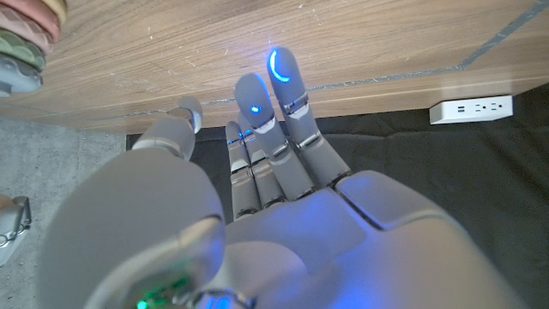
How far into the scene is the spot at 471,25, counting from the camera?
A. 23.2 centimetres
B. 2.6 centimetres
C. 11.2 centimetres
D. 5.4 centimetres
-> A
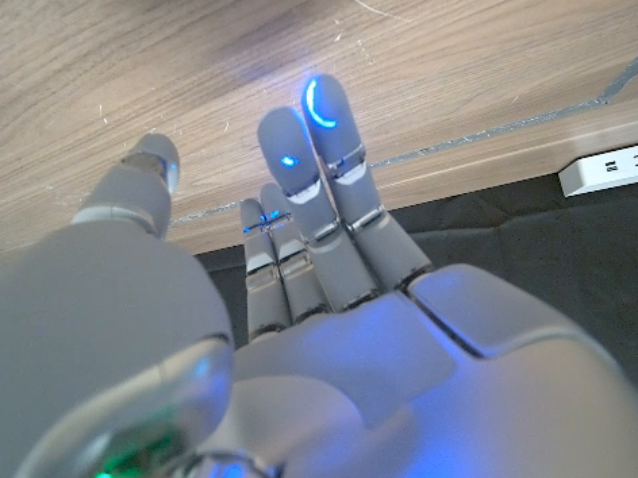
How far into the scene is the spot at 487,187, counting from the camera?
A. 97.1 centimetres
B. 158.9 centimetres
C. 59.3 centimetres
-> C
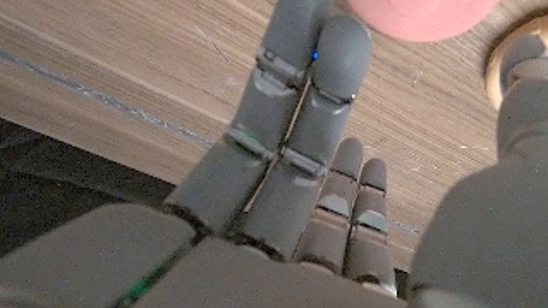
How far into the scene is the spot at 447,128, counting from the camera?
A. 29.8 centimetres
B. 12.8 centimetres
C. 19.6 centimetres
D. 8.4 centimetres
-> A
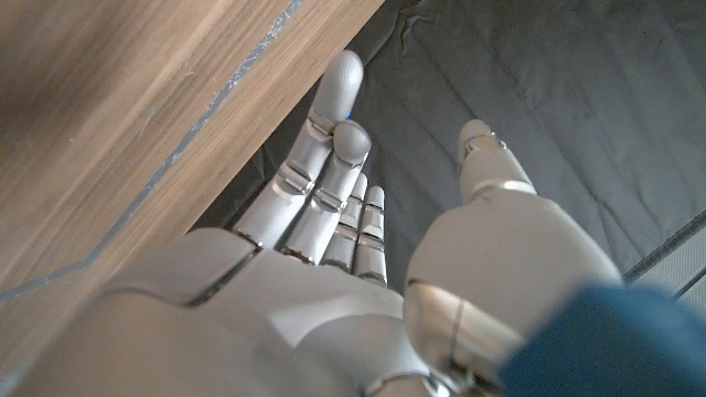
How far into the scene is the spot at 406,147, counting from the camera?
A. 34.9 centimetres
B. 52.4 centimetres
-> B
